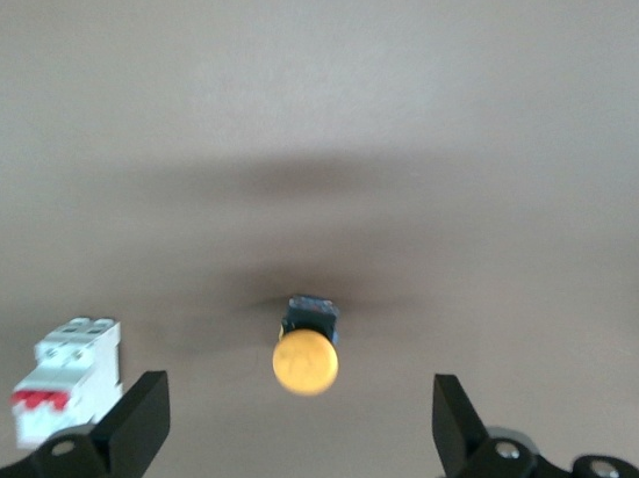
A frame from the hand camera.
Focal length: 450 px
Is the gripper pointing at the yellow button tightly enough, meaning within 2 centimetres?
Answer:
No
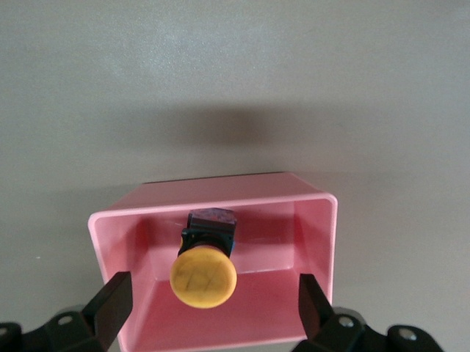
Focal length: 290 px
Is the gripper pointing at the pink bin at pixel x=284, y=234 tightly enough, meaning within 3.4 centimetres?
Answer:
No
